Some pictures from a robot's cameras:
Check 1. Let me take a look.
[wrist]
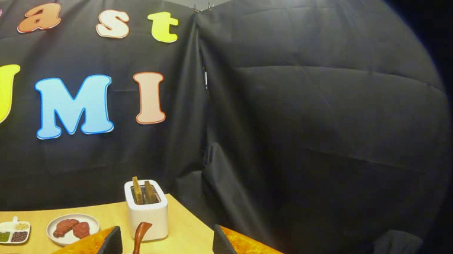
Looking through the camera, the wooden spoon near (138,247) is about 30cm away.
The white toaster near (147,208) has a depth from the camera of 45cm.
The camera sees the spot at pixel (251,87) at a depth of 95cm.
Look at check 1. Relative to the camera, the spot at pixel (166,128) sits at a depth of 100cm.
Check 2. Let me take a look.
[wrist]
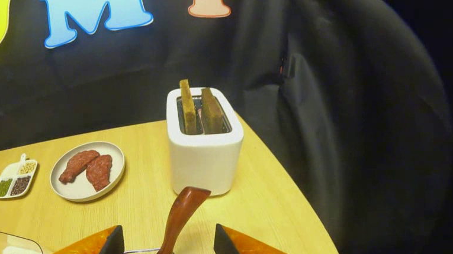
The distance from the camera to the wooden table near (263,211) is 32cm.
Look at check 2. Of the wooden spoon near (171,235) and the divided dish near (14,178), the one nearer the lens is the wooden spoon.
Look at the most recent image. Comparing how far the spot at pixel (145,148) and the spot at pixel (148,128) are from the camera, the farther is the spot at pixel (148,128).
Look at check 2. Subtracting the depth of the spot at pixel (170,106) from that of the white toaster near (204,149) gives -7cm.
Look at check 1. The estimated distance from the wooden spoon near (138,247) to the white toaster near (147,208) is 16cm.
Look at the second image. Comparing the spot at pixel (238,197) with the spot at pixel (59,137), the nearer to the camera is the spot at pixel (238,197).
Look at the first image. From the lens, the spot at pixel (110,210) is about 60cm away.
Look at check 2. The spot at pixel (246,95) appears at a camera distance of 81cm.
